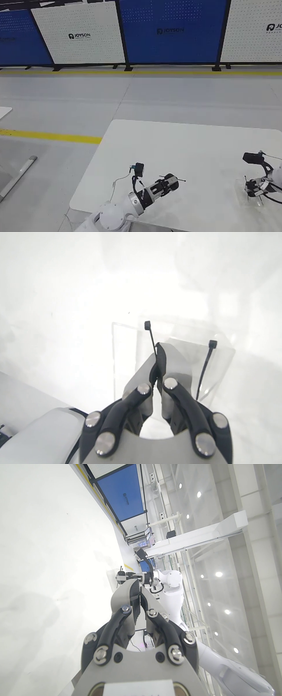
Prompt: camera to pixel (246, 459) distance pls
Give it in cm. Use a full sentence.
Response: The estimated depth of pixel (246, 459) from the camera is 14.2 cm.

Prompt: How far off is pixel (138, 283) from whoever took this picture (cm)? Use a full sentence.
Response: The estimated depth of pixel (138, 283) from the camera is 12.8 cm.

Prompt: how far apart pixel (125, 345) and pixel (138, 283)
Give it in cm. Use a full sentence.
Response: The estimated distance from pixel (138, 283) to pixel (125, 345) is 6.9 cm.

Prompt: Can you tell how far pixel (266, 403) is from the camera (cm)? Use a full sentence.
Response: Pixel (266, 403) lies at roughly 11.0 cm from the camera.

Prompt: am i right that pixel (125, 345) is further from camera than pixel (150, 293)
Yes or no?
Response: Yes

Prompt: Does pixel (214, 301) lie beyond 6.9 cm of the camera? Yes or no?
Response: Yes

